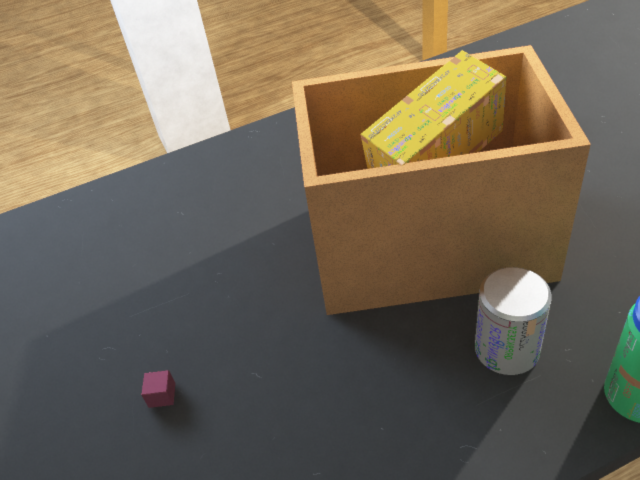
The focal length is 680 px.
lens-to-surface at (13, 260) distance - 1.00 meters
the surface at (618, 292) distance from lens - 0.84 meters
viewer distance to the cube at (158, 389) - 0.78 meters
estimated 3D distance, the can at (511, 320) to the cube at (158, 389) - 0.40 meters
the box at (440, 116) distance from lens - 0.74 meters
